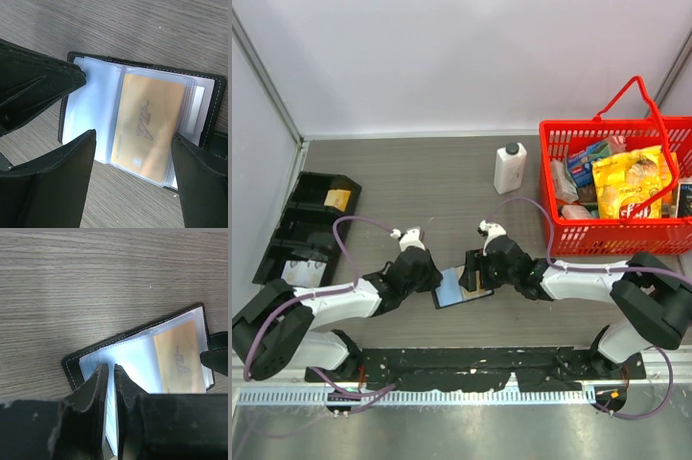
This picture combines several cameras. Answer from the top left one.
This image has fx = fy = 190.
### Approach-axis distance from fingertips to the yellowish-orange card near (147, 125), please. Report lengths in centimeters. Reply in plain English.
For the fingertips to be even with the yellowish-orange card near (147, 125), the arm must advance 1.1 cm.

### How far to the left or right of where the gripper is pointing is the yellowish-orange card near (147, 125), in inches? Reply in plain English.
The lateral offset of the yellowish-orange card near (147, 125) from the gripper fingertips is 0.5 in right.

